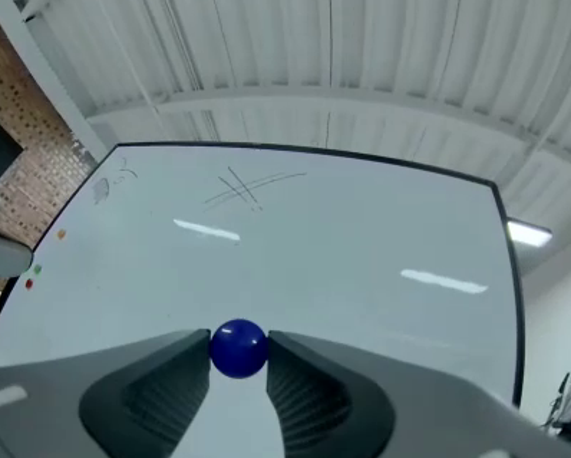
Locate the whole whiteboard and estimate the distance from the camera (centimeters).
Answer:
(326, 244), 37.5 centimeters

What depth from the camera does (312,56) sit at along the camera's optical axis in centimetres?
129.4

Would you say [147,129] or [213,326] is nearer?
[213,326]

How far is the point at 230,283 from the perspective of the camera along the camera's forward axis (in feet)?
1.126

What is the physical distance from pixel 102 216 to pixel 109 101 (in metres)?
2.259

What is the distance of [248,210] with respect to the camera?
16.68 inches

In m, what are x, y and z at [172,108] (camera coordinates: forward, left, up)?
(1.591, 0.964, 1.083)

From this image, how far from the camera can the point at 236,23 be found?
3.664 feet

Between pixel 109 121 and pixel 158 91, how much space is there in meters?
0.753

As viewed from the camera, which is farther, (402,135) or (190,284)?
(402,135)

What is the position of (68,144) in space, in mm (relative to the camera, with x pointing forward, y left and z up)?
(1538, 2328, 936)

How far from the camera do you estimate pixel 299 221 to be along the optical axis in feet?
1.321

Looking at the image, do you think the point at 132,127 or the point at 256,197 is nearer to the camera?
the point at 256,197

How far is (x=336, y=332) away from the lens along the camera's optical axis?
29.7cm

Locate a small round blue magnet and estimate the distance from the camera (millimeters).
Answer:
[240, 348], 104 millimeters

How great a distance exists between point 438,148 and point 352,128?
0.760m

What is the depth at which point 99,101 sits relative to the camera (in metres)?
1.624

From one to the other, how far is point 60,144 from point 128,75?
1.111 metres

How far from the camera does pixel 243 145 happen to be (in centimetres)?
53.9

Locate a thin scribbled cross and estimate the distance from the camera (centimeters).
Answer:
(247,190), 45.3 centimeters
